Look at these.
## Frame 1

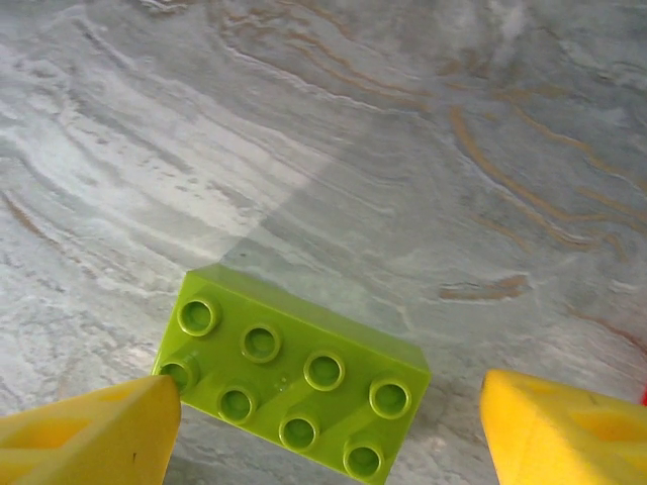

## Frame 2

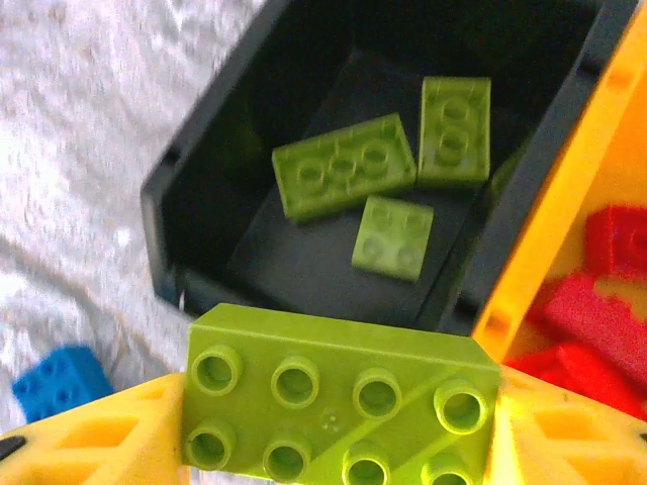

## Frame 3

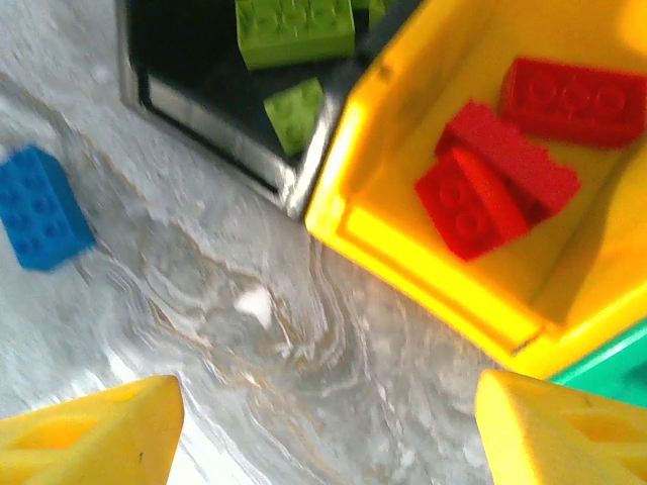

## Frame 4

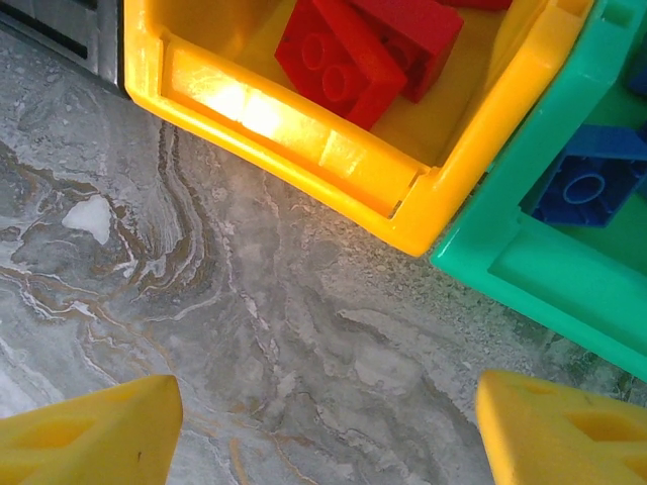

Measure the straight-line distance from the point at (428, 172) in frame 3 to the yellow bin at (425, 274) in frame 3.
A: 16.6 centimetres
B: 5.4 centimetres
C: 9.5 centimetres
B
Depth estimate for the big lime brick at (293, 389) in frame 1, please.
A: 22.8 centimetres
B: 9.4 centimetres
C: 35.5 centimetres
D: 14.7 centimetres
B
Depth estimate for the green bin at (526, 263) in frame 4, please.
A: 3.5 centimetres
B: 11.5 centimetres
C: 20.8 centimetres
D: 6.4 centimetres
B
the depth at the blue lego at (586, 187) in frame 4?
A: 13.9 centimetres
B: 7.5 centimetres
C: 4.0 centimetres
A
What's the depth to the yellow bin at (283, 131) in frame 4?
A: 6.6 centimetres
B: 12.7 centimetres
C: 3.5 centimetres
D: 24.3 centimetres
B
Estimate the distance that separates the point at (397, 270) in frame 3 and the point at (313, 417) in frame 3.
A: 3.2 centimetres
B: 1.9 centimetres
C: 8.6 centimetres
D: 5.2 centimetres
C
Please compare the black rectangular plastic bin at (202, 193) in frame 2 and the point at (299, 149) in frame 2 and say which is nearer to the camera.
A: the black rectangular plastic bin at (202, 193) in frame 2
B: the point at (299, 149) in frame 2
A
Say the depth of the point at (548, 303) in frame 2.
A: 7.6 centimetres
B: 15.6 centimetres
B
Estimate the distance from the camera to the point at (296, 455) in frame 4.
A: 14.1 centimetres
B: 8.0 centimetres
A
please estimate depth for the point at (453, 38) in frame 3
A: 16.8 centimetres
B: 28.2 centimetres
A
